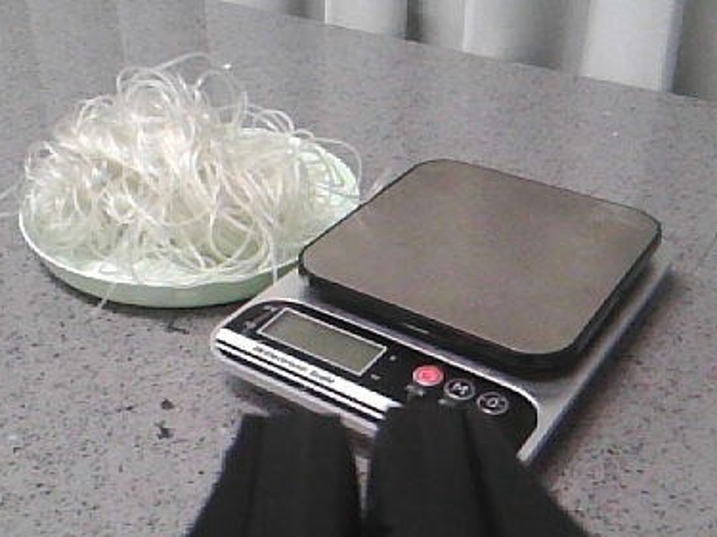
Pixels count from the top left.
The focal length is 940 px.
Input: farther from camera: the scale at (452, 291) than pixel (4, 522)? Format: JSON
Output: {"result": true}
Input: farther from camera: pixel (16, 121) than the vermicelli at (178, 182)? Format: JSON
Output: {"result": true}
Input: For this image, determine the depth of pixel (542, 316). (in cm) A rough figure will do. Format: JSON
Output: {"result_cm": 40}
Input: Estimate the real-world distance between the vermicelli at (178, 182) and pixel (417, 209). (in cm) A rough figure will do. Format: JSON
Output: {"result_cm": 12}
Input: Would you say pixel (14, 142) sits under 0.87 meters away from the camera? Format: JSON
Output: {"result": true}
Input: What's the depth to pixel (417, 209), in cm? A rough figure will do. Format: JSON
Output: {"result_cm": 48}
